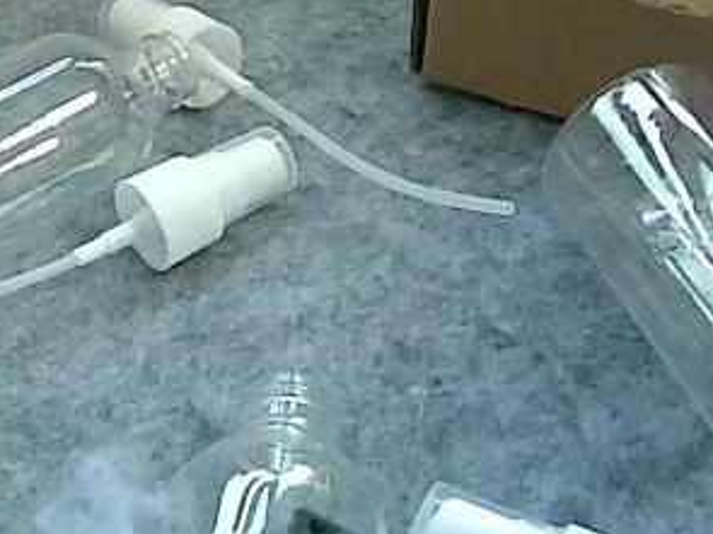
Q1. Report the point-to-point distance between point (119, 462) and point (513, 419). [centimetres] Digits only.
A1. 8.3

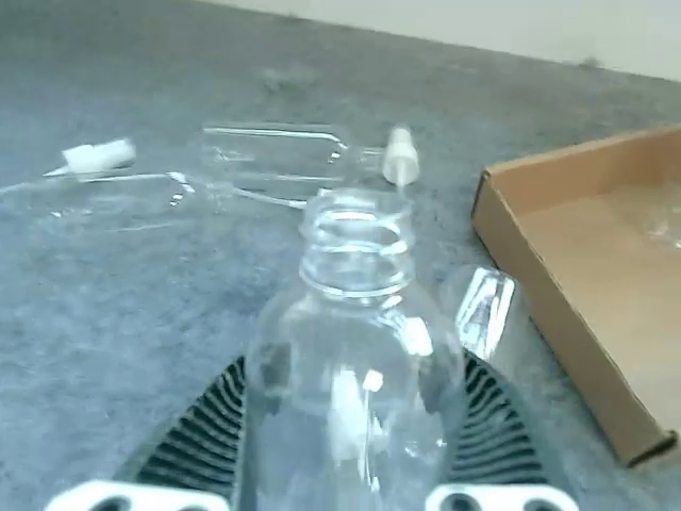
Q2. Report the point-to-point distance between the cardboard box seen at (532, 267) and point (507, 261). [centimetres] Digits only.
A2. 2.5

